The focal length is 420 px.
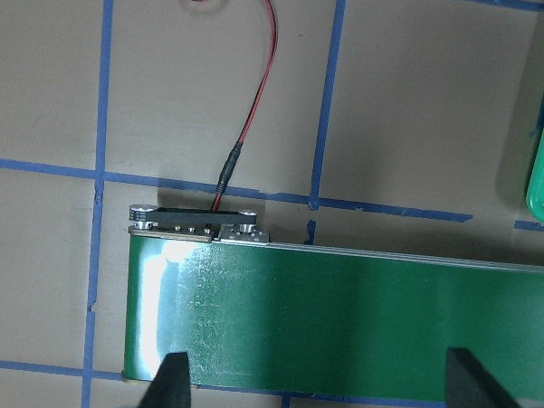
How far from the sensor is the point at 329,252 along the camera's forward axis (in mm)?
410

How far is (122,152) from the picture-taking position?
18.30 inches

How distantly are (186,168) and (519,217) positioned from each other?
0.386m

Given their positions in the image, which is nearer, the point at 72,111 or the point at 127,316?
the point at 127,316

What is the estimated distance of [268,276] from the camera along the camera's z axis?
16.25 inches

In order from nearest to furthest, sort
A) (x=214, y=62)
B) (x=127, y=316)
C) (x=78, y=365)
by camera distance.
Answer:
(x=127, y=316), (x=214, y=62), (x=78, y=365)

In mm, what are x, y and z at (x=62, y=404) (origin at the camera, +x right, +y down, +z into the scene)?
(-254, 243, 508)

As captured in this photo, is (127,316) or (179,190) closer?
(127,316)

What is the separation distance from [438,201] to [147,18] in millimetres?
375

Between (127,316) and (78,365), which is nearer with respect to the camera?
(127,316)

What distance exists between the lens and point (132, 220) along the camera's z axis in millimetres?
405

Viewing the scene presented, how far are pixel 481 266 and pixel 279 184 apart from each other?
0.226 metres

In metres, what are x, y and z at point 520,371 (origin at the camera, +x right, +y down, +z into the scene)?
(0.260, 0.176, 0.431)

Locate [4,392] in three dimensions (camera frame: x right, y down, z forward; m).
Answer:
(-0.320, 0.226, 0.505)

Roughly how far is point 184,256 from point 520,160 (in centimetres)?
38.5

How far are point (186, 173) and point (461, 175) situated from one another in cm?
31.0

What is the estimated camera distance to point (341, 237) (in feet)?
1.579

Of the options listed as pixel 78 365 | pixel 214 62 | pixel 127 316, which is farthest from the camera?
pixel 78 365

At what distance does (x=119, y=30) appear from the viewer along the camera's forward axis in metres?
0.446

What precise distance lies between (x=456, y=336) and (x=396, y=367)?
69 millimetres

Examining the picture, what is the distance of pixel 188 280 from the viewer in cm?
41.3

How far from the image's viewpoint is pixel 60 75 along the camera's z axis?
17.80 inches

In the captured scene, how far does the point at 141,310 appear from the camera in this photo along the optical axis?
417 mm
